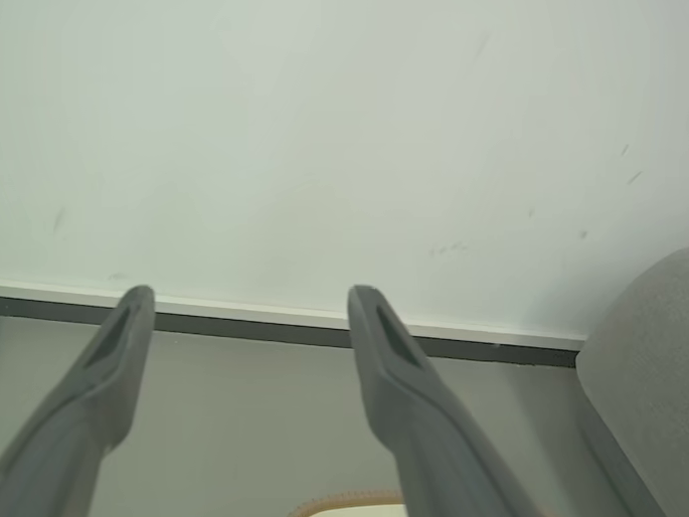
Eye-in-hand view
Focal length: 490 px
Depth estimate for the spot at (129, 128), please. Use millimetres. Approximately 595 mm.
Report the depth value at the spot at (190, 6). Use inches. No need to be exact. Approximately 21 in.
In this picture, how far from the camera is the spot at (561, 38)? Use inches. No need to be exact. Approximately 25 in.
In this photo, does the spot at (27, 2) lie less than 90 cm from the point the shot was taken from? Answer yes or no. Yes.
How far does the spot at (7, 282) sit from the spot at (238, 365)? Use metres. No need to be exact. Approximately 0.39 m.
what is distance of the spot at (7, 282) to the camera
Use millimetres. Approximately 669 mm.
